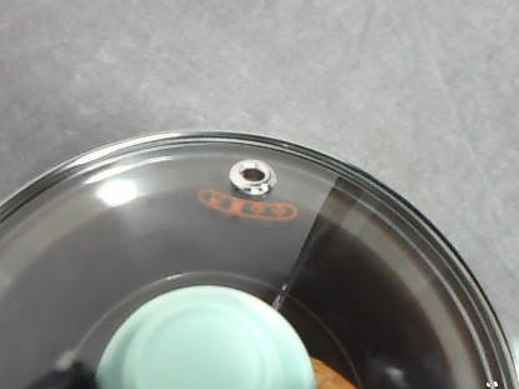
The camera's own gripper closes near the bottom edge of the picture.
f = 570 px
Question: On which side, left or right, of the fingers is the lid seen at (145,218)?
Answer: left

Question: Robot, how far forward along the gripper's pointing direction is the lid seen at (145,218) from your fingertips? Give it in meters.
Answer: 0.066 m

